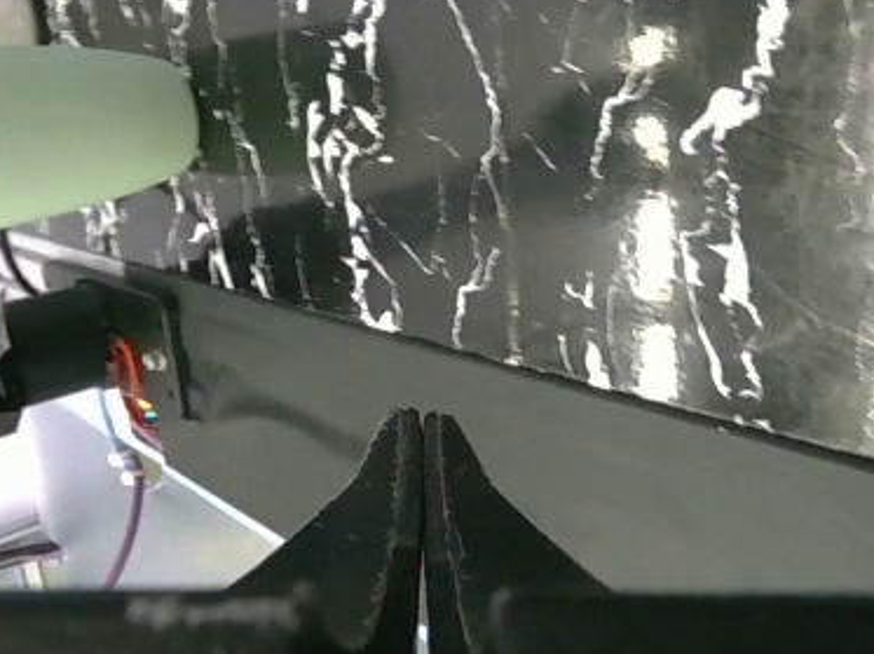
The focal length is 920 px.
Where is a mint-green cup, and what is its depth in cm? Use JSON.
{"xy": [36, 132], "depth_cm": 36.6}
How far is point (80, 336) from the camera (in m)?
0.529
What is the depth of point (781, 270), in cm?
21.6
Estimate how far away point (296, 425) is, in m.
0.414
